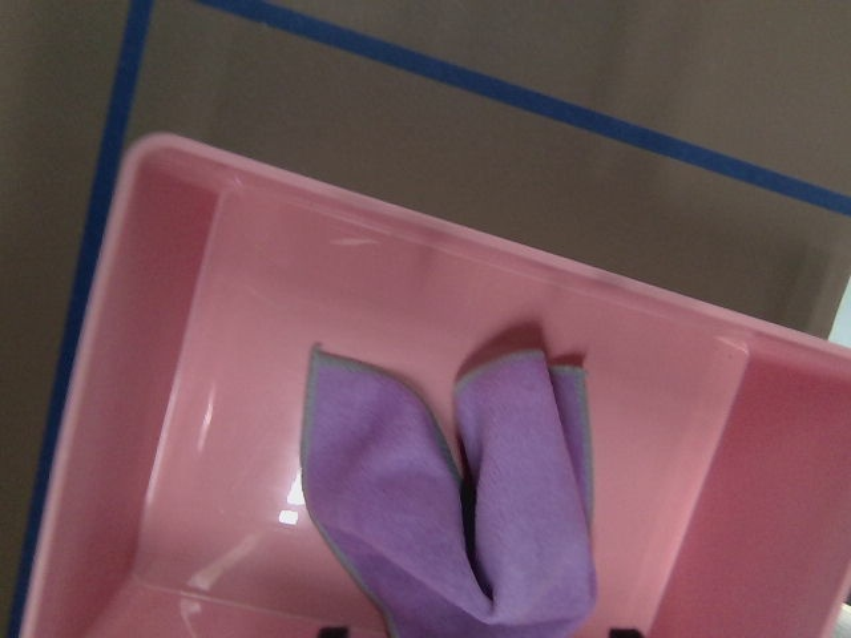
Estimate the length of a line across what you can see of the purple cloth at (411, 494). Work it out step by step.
Actual span ≈ 15.6 cm
Edge pixels: (305, 494), (589, 494)
Span in the image = 589 - 305 = 284 px
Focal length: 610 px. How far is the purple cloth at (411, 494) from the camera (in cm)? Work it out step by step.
Depth = focal length × actual span / span in the image = 610 × 15.6 / 284 = 33.5 cm
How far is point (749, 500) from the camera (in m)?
0.32
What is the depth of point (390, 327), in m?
0.33
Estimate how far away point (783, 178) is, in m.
0.34
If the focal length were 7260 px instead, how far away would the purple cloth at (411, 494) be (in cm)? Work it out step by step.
Depth = focal length × actual span / span in the image = 7260 × 15.6 / 284 = 398.8 cm
